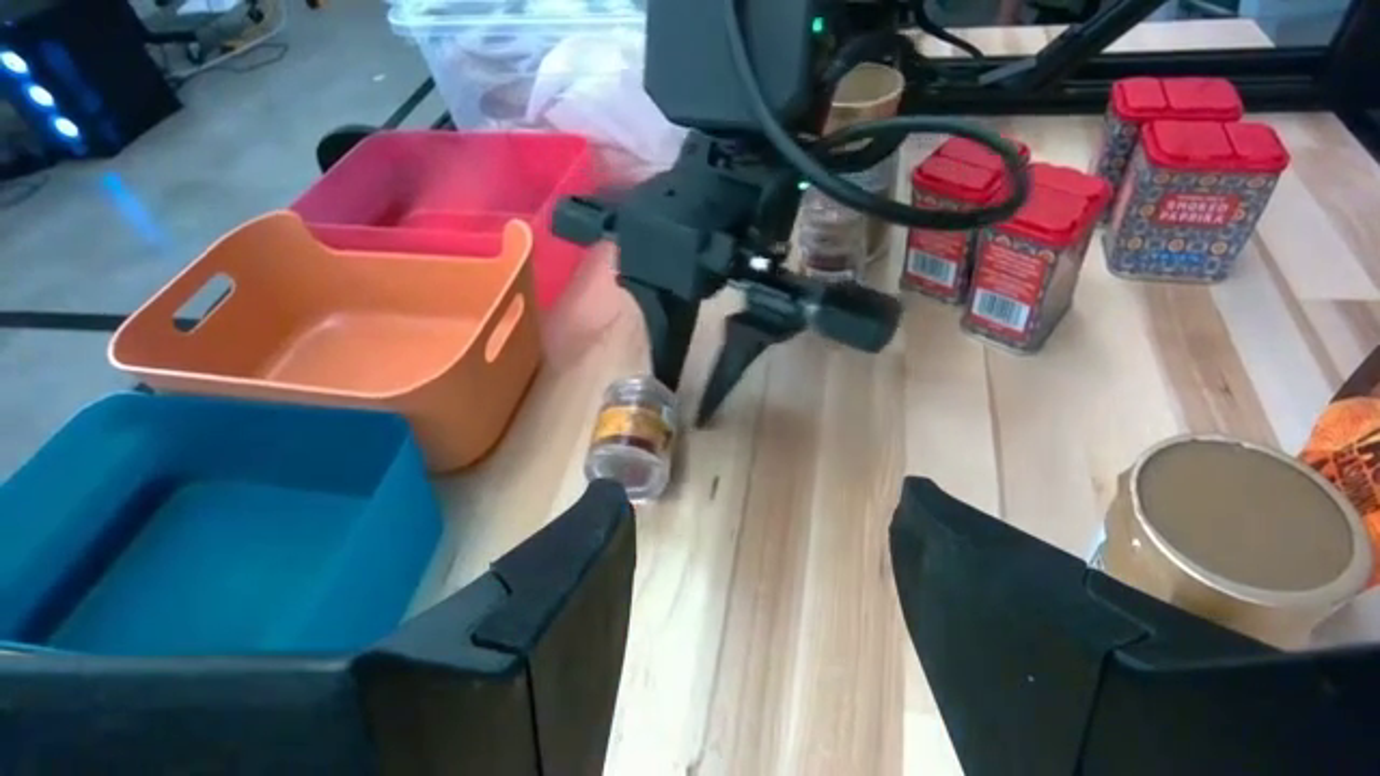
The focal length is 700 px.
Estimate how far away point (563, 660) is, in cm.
6.8
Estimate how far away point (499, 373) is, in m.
0.37
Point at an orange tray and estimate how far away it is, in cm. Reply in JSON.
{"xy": [391, 333], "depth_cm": 46.5}
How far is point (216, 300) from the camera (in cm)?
42.2
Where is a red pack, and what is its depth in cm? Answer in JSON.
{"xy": [1031, 248], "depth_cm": 35.5}
